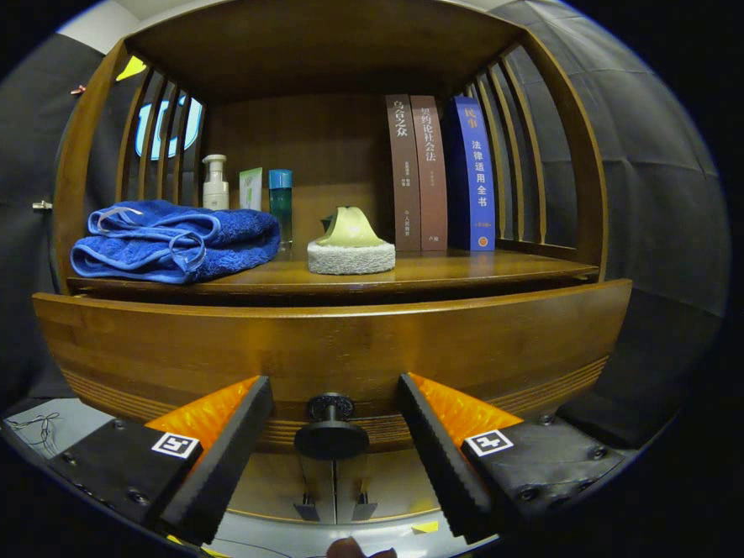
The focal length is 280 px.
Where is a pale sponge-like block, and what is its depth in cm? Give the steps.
Pixel: (331, 260)
Edge pixels: (307, 257), (394, 259)
Size in pixels = √((394 − 307)² + (259 − 257)²) = 87 px
Real size ≈ 6.8 cm
Distance from the camera = focal length × real size ÷ size in pixels = 280 × 6.8 ÷ 87 = 21.9 cm
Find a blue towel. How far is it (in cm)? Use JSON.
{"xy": [159, 241], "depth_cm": 17.9}
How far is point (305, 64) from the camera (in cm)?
33.6
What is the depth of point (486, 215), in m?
0.328
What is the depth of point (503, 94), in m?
0.290
